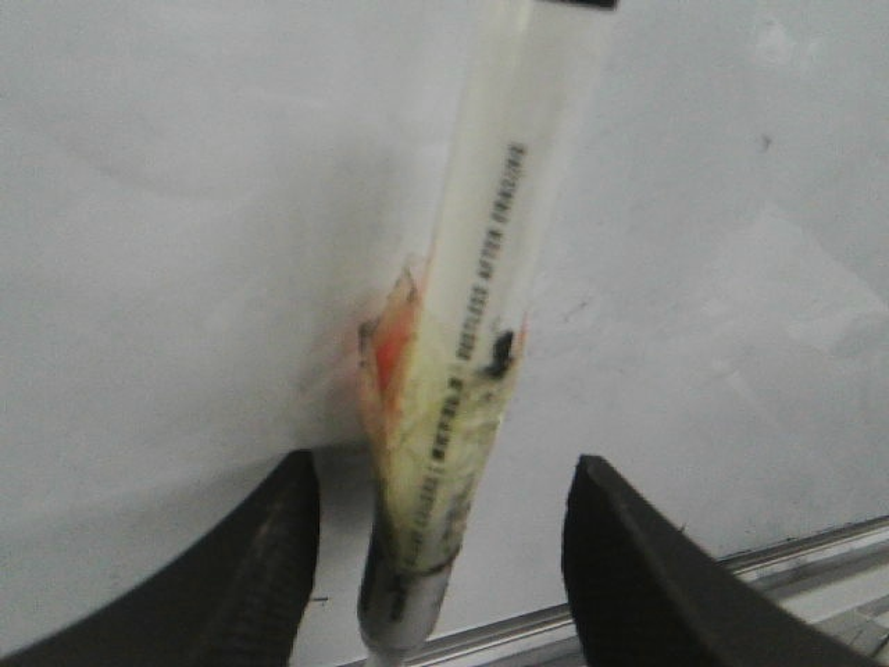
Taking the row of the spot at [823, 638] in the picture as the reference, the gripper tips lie above it.
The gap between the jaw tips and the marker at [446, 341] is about 3.8 cm.
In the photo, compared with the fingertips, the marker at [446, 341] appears higher.
